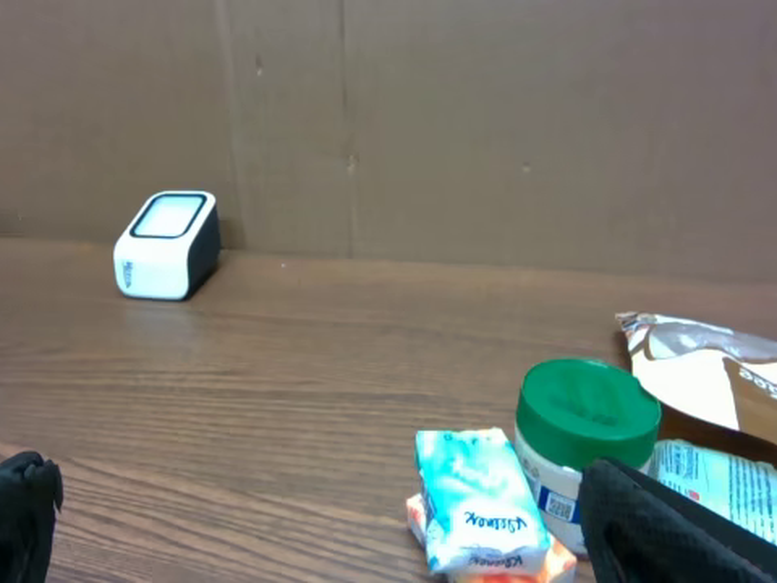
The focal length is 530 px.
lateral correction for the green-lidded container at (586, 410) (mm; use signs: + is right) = 128
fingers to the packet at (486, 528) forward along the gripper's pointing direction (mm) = 101
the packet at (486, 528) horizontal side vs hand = right
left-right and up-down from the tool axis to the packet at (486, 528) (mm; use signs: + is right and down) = [71, 127]
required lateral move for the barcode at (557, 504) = right
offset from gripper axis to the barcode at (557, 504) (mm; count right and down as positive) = [114, 136]
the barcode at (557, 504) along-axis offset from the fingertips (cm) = 12.3
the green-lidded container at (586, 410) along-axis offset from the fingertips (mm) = 141
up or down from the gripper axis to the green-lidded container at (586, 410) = down
